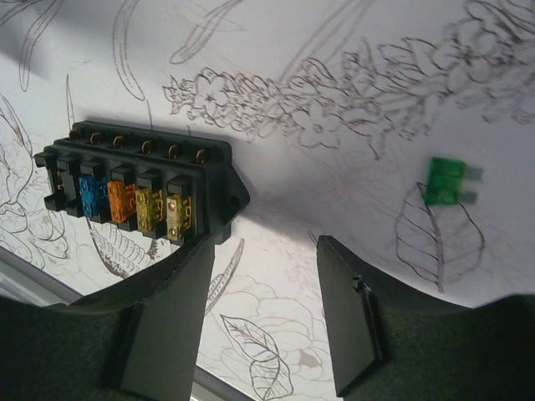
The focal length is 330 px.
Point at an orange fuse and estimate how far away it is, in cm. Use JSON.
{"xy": [121, 195], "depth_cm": 14.6}
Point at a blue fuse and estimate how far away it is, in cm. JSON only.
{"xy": [94, 190], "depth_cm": 15.4}
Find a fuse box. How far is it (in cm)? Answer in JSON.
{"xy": [159, 184], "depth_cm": 14.4}
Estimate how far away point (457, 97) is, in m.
0.12
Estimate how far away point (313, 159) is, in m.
0.14
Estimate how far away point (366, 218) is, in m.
0.14
